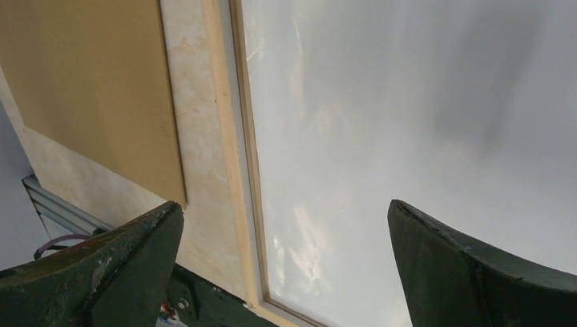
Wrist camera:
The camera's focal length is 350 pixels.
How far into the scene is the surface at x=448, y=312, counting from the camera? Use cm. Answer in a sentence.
The range from the camera to the surface at x=448, y=312 is 9.4 centimeters.
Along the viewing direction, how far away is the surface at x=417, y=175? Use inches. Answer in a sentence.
The surface at x=417, y=175 has a depth from the camera of 7.8 inches.
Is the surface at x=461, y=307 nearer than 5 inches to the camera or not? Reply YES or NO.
YES
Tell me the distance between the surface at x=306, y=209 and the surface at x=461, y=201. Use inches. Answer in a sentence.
The segment joining the surface at x=306, y=209 and the surface at x=461, y=201 has a length of 4.3 inches.
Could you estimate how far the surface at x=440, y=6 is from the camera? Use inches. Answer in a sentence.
Seen from the camera, the surface at x=440, y=6 lies at a depth of 6.0 inches.
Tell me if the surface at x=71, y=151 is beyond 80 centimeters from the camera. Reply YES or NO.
NO
